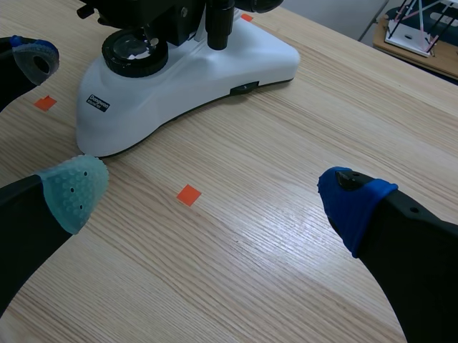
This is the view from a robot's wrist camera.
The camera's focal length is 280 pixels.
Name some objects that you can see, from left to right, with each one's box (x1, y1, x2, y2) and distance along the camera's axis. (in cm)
- orange tape square: [34, 96, 57, 111]; 33.7 cm
- white and black microscope: [77, 0, 300, 156]; 28.9 cm
- orange tape square: [177, 184, 201, 207]; 30.1 cm
- white metal stand: [385, 0, 458, 57]; 97.3 cm

